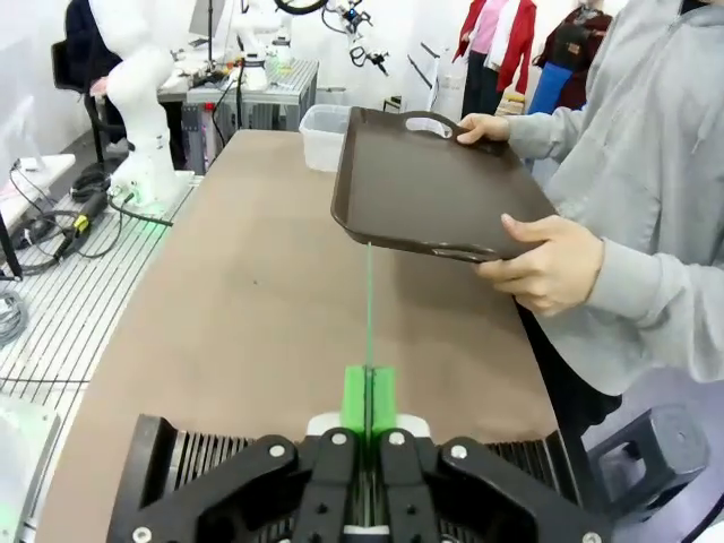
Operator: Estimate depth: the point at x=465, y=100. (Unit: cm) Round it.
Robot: 267 centimetres.
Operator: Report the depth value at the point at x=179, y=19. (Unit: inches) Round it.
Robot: 96 inches.
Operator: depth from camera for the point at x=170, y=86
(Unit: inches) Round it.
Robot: 68 inches.
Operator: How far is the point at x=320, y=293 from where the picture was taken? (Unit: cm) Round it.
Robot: 60 centimetres.
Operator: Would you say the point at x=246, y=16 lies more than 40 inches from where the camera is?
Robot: Yes.
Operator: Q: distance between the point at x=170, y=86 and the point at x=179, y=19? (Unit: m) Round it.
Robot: 1.33 metres.
